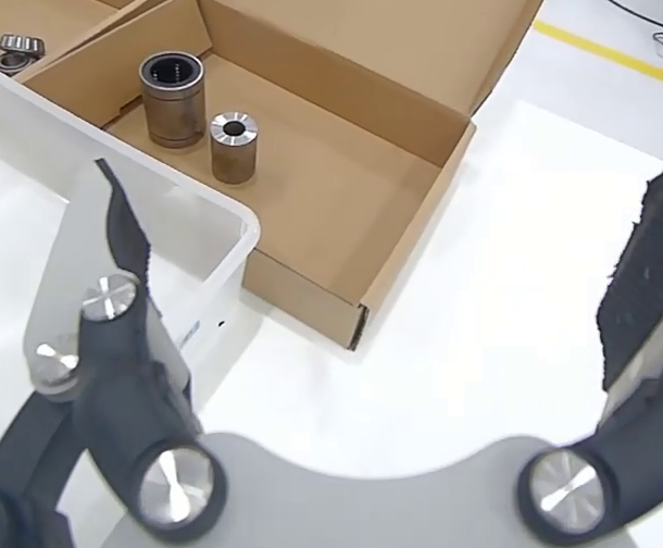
Which is closer: the spot at <16, 15>, the spot at <282, 28>?
spot at <282, 28>
So how far away from us is the spot at <250, 303> in this picture? Answer in cm.
40.3
How far is the spot at <100, 204> from me, looking through this camera? Answer in cm.
10.3
how far away is the spot at <342, 351> from the camera in this shot
Answer in cm.
39.3
